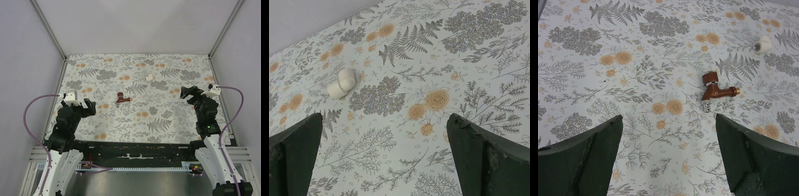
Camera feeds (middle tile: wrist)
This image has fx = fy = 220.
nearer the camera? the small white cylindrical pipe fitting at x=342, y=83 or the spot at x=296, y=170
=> It looks like the spot at x=296, y=170 is nearer.
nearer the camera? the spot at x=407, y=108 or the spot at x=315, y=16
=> It looks like the spot at x=407, y=108 is nearer.
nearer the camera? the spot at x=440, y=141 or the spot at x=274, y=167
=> It looks like the spot at x=274, y=167 is nearer.
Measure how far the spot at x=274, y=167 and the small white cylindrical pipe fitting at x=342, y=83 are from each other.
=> ~14.9 in
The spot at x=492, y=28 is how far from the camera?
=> 15.7 in, roughly.
